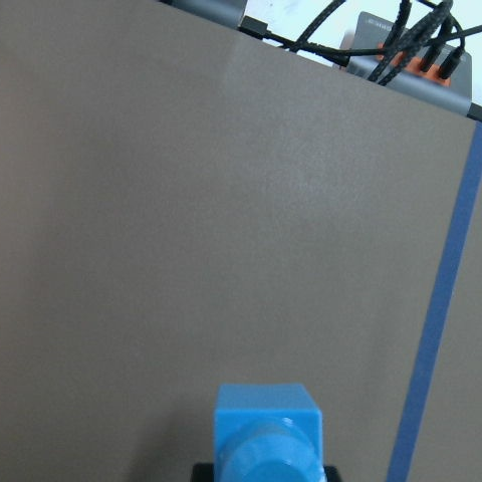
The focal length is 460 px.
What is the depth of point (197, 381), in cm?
21.1
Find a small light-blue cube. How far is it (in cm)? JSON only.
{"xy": [266, 422], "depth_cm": 13.3}
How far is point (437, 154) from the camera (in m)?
0.244
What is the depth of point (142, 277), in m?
0.215
